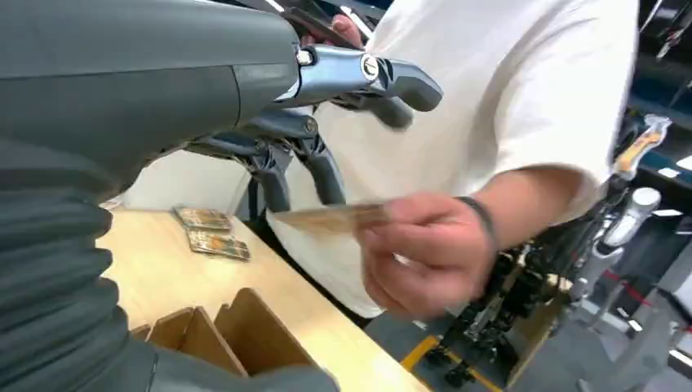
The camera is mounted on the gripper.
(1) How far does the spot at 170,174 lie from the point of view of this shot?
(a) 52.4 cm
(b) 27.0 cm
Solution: (a) 52.4 cm
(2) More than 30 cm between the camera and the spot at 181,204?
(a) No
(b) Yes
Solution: (b) Yes
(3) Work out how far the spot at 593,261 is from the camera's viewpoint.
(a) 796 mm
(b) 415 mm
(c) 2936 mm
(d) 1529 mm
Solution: (d) 1529 mm
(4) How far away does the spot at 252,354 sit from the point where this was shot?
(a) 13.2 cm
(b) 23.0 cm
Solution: (b) 23.0 cm
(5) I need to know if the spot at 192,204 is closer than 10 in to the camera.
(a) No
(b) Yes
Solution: (a) No
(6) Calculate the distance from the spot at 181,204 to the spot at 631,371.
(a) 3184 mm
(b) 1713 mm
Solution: (a) 3184 mm
